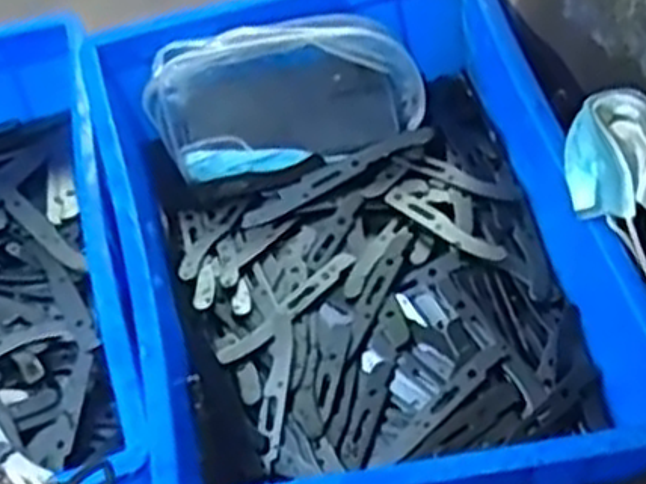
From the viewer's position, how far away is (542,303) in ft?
2.159

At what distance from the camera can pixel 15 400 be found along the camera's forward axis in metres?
0.667

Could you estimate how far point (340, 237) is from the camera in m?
0.723

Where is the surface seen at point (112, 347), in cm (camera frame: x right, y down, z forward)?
(-12.5, 6.3, 58.5)

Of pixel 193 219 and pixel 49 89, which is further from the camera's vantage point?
pixel 49 89

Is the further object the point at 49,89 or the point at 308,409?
the point at 49,89

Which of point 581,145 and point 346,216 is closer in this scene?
point 581,145

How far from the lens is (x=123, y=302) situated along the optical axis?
60.4cm

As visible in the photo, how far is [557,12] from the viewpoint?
63.9cm

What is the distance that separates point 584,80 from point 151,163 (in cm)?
35.3

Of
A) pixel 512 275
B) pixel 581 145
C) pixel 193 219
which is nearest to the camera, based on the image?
pixel 581 145

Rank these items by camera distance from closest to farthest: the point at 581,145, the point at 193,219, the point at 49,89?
the point at 581,145, the point at 193,219, the point at 49,89

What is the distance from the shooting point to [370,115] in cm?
76.5

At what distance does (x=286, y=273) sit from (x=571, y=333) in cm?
20.8

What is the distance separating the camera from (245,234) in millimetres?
735

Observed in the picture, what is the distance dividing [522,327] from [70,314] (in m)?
0.317

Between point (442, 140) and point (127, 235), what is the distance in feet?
0.851

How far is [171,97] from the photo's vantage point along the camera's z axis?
29.26 inches

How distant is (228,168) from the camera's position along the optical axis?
2.507 feet

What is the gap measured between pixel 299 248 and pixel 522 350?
0.182m

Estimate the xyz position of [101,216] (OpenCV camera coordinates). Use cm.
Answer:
(-14.5, -1.6, 65.5)

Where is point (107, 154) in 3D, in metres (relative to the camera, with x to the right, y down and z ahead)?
(-0.147, -0.059, 0.684)

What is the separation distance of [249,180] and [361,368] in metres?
0.189
